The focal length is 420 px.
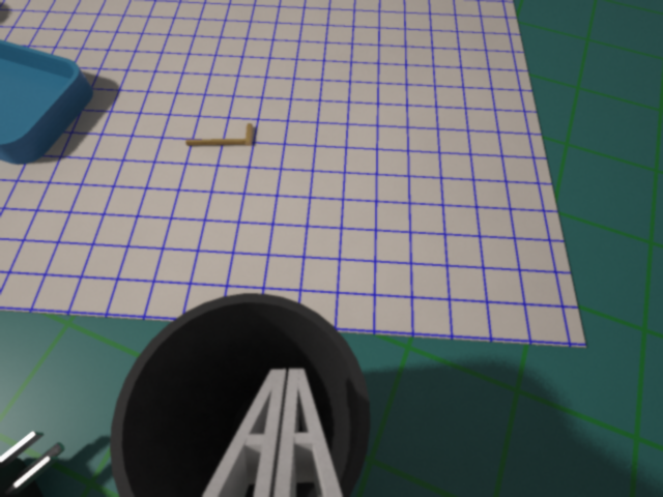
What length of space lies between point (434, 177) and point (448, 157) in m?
0.018

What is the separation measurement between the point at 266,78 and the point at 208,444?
0.238 m

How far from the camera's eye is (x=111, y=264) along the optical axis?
23.2 cm

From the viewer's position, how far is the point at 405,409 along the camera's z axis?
0.659 ft

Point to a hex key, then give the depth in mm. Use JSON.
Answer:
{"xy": [224, 141], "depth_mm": 267}

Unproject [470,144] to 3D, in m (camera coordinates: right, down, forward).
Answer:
(0.090, -0.067, 0.273)

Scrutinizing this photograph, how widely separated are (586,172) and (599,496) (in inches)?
7.14

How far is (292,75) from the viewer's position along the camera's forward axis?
0.300 m

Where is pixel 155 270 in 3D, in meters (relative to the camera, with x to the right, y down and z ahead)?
(-0.096, 0.012, 0.230)

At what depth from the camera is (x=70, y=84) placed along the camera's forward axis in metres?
0.268

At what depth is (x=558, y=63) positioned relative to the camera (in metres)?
0.310

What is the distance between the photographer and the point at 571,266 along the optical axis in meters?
0.236

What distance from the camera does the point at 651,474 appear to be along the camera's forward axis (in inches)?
7.45

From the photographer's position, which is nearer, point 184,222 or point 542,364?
point 542,364

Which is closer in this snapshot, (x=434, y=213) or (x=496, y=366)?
(x=496, y=366)

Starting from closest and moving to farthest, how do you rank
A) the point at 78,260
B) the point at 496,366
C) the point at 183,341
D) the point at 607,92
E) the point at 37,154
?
the point at 183,341, the point at 496,366, the point at 78,260, the point at 37,154, the point at 607,92

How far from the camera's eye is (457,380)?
0.207m

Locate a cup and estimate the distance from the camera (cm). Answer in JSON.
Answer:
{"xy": [219, 386], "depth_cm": 16.7}

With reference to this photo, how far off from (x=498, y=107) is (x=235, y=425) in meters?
0.256
